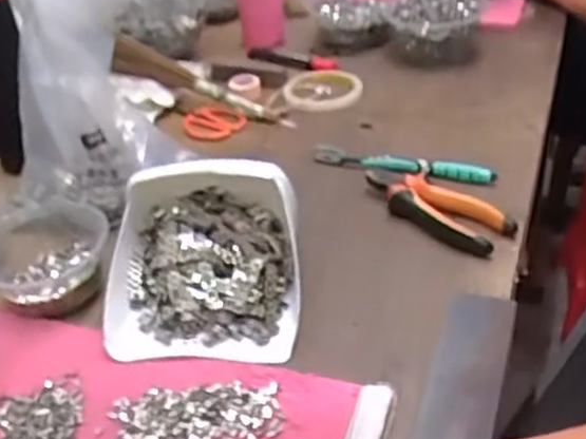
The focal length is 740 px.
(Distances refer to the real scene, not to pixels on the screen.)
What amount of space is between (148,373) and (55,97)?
0.260 metres

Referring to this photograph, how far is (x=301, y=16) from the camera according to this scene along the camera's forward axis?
3.652 feet

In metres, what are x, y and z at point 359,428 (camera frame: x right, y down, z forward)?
(0.043, 0.137, 0.484)

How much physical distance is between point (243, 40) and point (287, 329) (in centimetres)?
69.0

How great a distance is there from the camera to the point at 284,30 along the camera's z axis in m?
1.107

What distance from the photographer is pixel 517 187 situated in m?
0.738

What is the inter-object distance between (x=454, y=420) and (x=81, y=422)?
0.253 meters

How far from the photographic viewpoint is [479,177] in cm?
73.5

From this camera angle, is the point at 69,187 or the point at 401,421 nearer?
the point at 401,421

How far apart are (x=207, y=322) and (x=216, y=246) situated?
0.065 m

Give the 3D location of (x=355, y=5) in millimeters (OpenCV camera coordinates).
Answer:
(86, -297, 1040)

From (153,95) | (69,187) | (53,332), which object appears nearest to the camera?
(53,332)

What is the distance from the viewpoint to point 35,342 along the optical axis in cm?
57.1

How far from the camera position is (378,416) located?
1.615 ft

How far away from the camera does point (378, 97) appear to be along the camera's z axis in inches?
34.96

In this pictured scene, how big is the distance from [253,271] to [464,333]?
0.167m

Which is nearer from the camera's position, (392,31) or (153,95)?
(153,95)

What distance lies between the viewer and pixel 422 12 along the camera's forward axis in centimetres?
99.8

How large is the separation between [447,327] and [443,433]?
91mm

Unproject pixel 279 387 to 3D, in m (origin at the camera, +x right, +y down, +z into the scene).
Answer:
(-0.010, 0.118, 0.516)

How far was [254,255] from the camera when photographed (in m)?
0.599

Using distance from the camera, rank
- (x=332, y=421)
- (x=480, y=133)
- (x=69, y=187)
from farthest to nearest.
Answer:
(x=480, y=133), (x=69, y=187), (x=332, y=421)

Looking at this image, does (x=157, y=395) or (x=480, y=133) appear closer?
(x=157, y=395)
